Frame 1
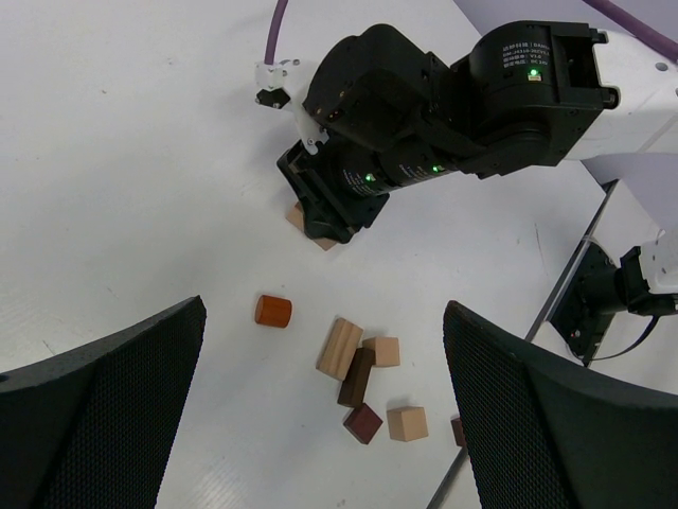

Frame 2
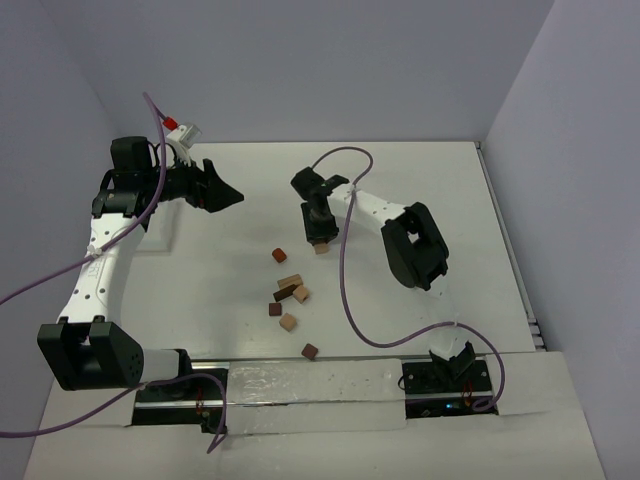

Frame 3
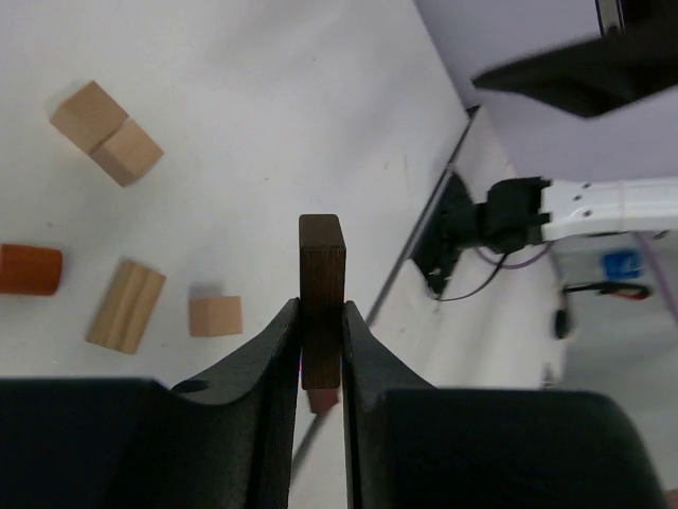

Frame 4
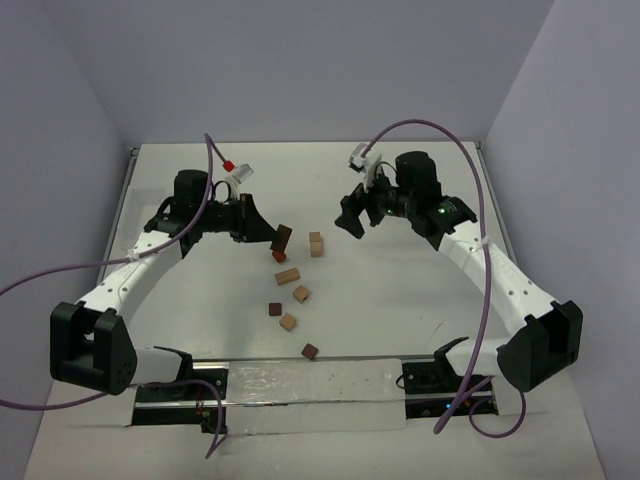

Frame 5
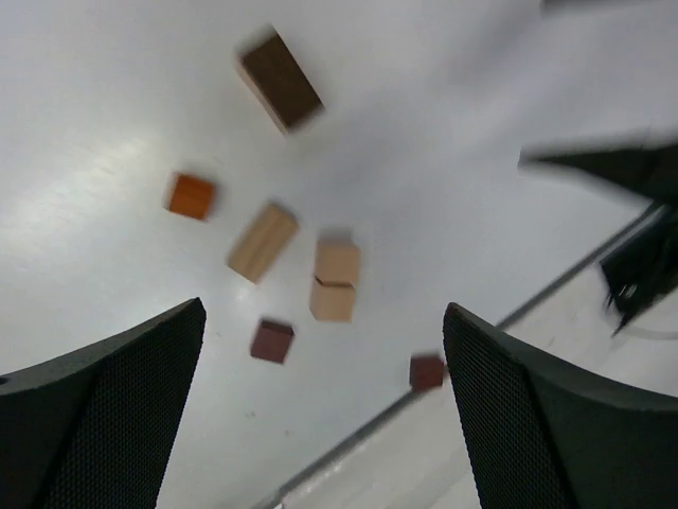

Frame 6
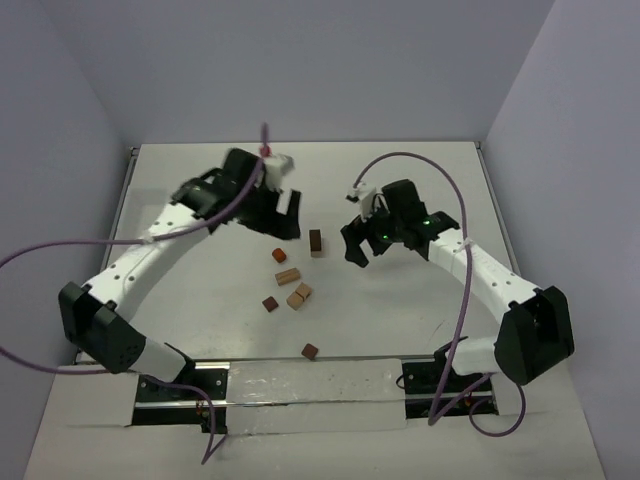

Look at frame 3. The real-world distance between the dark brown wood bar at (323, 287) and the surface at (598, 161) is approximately 788 mm.
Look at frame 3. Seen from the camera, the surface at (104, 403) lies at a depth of 33 mm.
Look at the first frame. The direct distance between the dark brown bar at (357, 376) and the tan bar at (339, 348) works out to 35 mm.
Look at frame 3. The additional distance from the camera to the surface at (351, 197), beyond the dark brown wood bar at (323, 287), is 349 mm.
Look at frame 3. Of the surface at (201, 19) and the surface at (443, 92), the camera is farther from the surface at (443, 92).
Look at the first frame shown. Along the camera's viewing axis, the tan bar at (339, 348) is 436 mm out.
